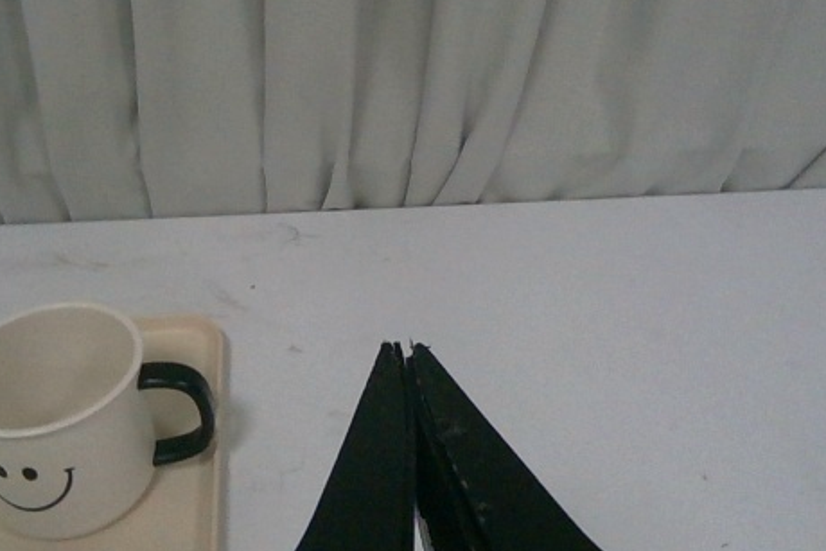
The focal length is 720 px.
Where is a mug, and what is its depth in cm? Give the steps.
Pixel: (42, 390)
Edge pixels: (35, 310), (129, 508)
Span in pixels = sqrt((129 - 35)^2 + (508 - 310)^2) = 219 px
Real span: about 11.4 cm
Distance = focal length * real span / span in pixels = 720 * 11.4 / 219 = 37.5 cm
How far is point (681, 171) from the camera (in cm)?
62.5
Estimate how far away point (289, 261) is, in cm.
57.1
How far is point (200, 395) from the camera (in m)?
0.360
